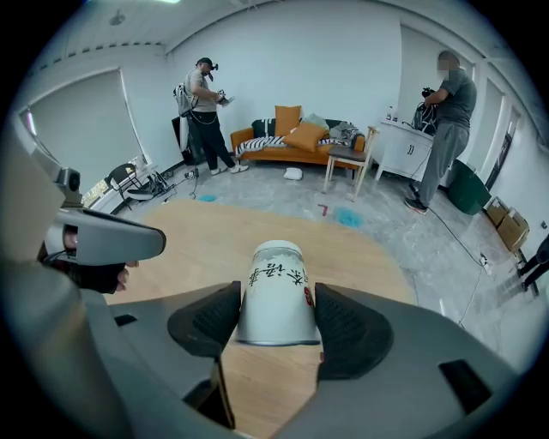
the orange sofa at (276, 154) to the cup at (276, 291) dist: 6 ft
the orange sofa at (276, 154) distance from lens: 5 ft
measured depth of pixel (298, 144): 4 ft
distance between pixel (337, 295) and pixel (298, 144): 5 ft
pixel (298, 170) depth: 5 ft
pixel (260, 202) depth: 4 ft
